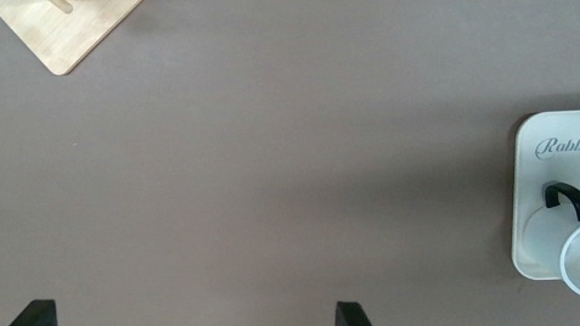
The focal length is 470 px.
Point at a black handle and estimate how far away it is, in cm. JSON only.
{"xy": [570, 192], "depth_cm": 54.3}
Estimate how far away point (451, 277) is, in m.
0.630
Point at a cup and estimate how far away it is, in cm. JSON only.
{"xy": [568, 241], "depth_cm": 52.7}
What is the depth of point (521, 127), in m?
0.591
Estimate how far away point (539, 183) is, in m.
0.602
